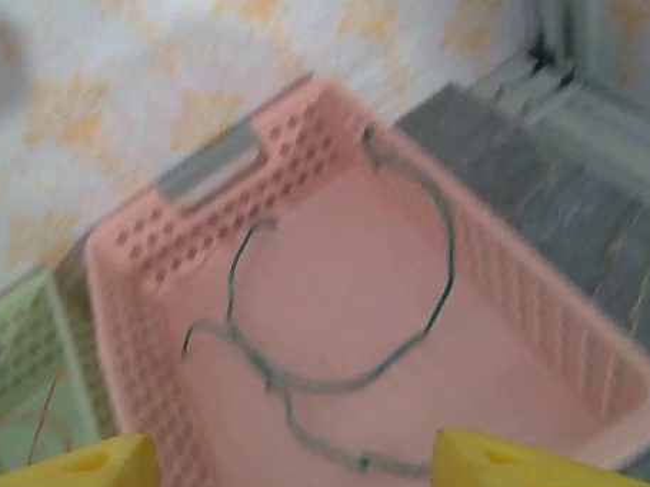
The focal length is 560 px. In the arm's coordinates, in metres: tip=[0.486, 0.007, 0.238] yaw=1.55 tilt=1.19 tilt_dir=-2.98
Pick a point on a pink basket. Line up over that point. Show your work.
Pink basket: pixel (185, 179)
Spot straight below the gripper: below the picture
Error right in the picture ~ -0.142 m
Error up in the picture ~ 0.257 m
Picture right, in the arm's axes = (cos(yaw), sin(yaw)) = (cos(1.55), sin(1.55)) = (0.021, 1.000)
Picture up, in the arm's axes = (-sin(yaw), cos(yaw)) = (-1.000, 0.021)
Move = error right * picture right + error up * picture up = -0.142 * (0.021, 1.000) + 0.257 * (-1.000, 0.021) = (-0.260, -0.137) m
Target = tip + move = (0.486, 0.007) + (-0.260, -0.137) = (0.226, -0.130) m
Distance to move = sqrt((-0.260)**2 + (-0.137)**2) = 0.294 m
Lined up already (within 0.02 m)? 0.294 >= 0.02, so no
